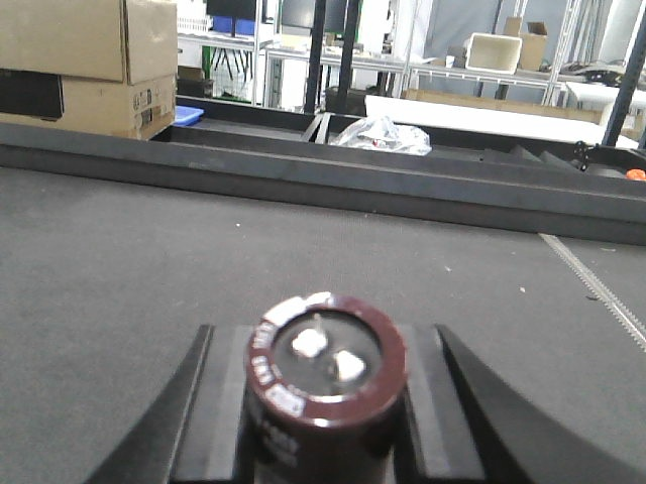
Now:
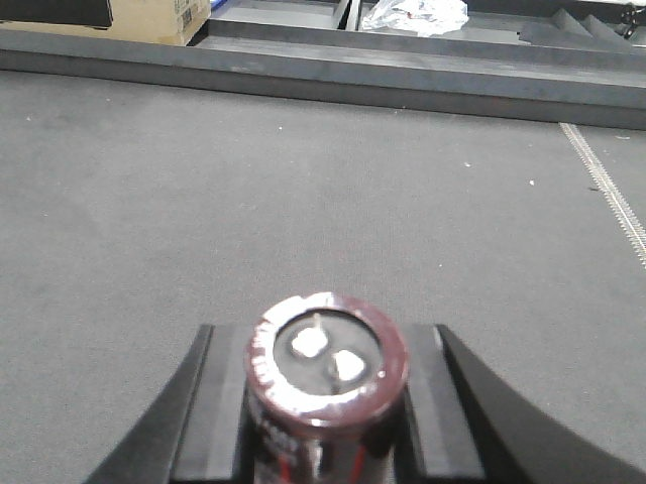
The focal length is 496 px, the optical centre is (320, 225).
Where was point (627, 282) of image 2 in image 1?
out of view
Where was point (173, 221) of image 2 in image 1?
[86, 319]
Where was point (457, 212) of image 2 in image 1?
[442, 318]
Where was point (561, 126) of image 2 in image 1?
[541, 236]
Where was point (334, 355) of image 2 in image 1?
moved
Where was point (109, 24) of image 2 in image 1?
[59, 116]
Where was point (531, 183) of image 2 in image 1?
[522, 289]
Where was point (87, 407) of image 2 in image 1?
out of view
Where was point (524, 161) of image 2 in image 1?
[509, 268]
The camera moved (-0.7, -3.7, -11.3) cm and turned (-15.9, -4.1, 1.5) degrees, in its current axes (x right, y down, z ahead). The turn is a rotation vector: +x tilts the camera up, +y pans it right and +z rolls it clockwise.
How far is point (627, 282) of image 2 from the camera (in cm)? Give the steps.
Match in image 1: out of view, so can't triangulate
Depth ≈ 56.7 cm
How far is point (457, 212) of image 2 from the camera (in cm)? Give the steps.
Match in image 1: (442, 318)
Lens distortion: small
Without the rotation = (442, 318) rotated by (15.9, 4.1, -1.5) degrees = (479, 176)
Disparity in y = 176 − 212 = -36 px
Pixels from centre = 176 − 225 = -49 px
Depth = (focal length × move down − pixels from centre × move ahead) / disparity = (496 × (-3.7) − (-49) × (-11.3)) / (-36) = (-1835.2 − 553.7) / (-36) = -2388.9 / (-36) = 66.4 cm
